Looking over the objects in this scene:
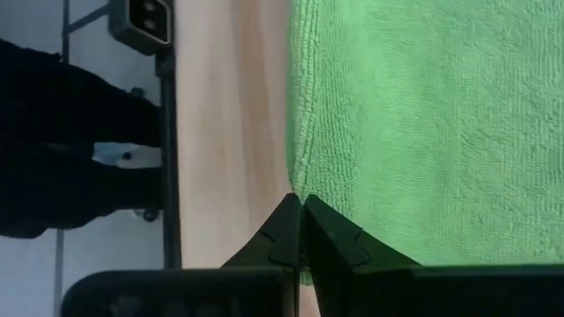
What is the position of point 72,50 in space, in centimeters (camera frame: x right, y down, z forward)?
(-129.9, -66.7, 177.3)

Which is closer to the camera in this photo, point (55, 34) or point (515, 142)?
point (515, 142)

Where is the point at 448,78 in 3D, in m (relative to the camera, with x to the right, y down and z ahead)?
(0.093, -0.043, 0.157)

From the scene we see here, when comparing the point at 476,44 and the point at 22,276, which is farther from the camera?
the point at 22,276

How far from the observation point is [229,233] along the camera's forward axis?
23.1 cm

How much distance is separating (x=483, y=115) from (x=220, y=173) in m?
0.18

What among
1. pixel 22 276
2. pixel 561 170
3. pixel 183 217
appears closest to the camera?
pixel 561 170

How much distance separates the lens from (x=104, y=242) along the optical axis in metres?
1.46

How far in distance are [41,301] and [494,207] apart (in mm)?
2243

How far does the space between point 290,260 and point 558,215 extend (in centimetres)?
15.1

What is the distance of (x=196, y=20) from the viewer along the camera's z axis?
0.27 metres

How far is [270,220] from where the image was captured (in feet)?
0.27

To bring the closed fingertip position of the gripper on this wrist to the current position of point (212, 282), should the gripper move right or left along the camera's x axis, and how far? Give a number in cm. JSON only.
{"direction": "left", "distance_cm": 1.9}

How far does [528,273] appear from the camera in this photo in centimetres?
3.5

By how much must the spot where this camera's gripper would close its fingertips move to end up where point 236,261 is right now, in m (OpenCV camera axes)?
(-0.020, 0.003, -0.049)

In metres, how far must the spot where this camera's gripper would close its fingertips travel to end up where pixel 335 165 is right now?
0.04

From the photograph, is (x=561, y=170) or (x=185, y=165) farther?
(x=185, y=165)

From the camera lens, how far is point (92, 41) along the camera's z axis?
1.69 m

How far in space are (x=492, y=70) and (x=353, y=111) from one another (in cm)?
7.7

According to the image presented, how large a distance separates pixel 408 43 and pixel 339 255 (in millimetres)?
143

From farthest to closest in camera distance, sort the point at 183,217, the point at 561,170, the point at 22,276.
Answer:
1. the point at 22,276
2. the point at 183,217
3. the point at 561,170

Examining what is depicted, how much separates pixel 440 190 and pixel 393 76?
0.07 metres

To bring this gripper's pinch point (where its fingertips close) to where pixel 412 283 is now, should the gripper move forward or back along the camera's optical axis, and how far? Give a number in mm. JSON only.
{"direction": "back", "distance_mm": 70}

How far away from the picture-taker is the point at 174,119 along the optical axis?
0.881 ft

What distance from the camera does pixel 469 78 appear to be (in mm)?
154

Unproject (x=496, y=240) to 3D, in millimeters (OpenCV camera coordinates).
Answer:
(108, 42, 142)

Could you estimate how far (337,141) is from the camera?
148mm
